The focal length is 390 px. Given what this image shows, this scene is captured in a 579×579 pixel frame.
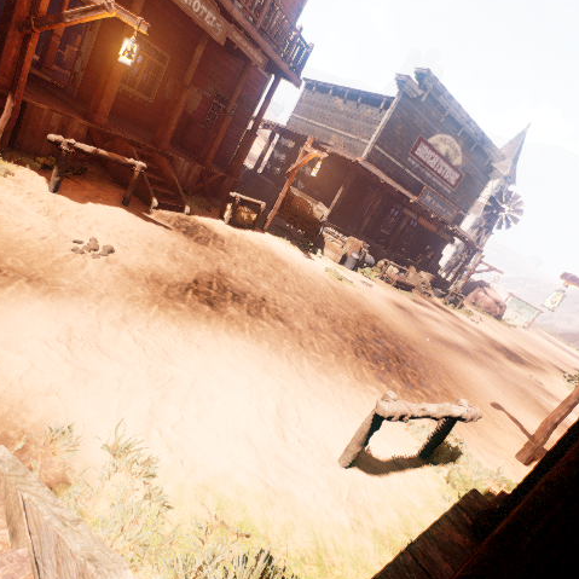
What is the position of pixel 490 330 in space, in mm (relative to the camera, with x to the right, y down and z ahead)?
(11182, 2291, 21386)

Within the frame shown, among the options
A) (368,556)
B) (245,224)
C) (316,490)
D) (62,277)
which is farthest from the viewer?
(245,224)

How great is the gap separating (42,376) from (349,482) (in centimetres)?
285

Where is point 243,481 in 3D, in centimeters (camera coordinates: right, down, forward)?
(-36, 153, 306)

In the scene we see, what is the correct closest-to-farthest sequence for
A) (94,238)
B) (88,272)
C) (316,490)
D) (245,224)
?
(316,490) → (88,272) → (94,238) → (245,224)

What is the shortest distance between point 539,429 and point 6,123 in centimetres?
1010

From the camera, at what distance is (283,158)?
2374 cm

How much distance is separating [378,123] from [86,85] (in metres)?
12.6

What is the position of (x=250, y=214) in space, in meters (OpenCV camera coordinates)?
(-1.18, -2.30, 11.89)

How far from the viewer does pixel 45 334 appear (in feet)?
11.2

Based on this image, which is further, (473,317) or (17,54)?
(473,317)

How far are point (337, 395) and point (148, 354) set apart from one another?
2.57 metres

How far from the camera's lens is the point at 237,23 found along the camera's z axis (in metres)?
9.69

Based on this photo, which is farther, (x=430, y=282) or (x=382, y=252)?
(x=430, y=282)

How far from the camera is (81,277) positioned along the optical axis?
4585 mm

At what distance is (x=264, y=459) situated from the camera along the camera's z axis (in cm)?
338

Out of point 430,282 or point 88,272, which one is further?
point 430,282

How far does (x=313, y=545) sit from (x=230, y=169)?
12701 mm

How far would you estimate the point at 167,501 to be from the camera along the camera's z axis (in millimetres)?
2602

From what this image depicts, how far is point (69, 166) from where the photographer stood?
324 inches

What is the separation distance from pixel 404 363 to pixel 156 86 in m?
11.4

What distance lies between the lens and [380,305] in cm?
1207

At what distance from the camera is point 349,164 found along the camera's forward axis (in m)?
16.3
